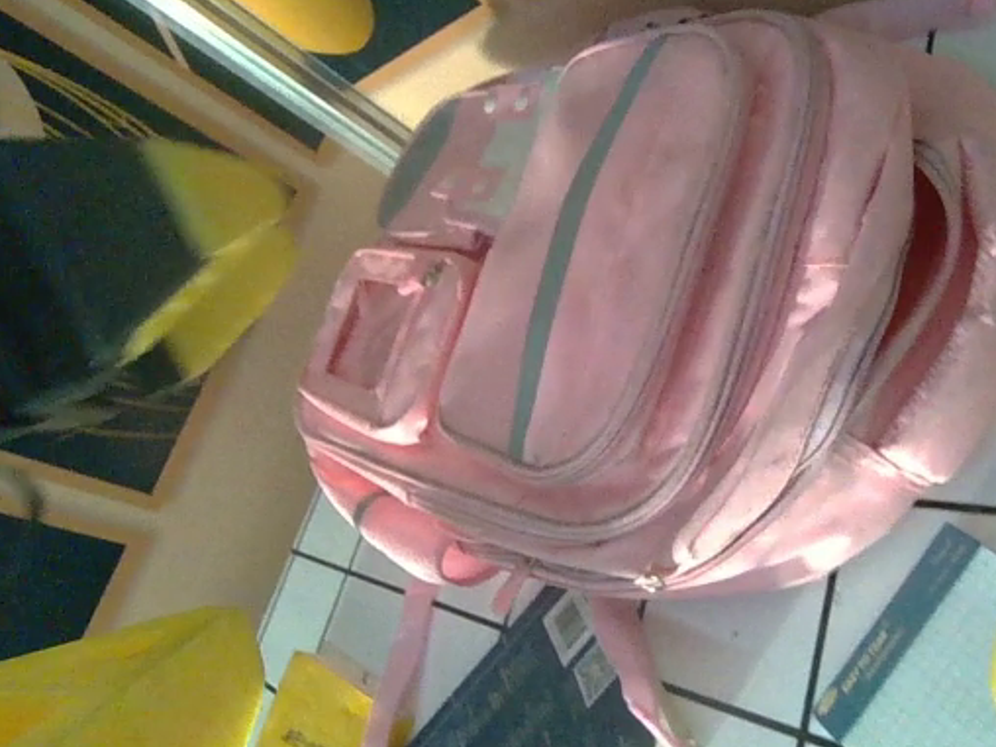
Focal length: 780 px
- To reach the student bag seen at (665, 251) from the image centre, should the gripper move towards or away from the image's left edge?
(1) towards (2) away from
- (2) away from
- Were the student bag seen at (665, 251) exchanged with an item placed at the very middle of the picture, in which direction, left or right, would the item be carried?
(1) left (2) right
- (2) right
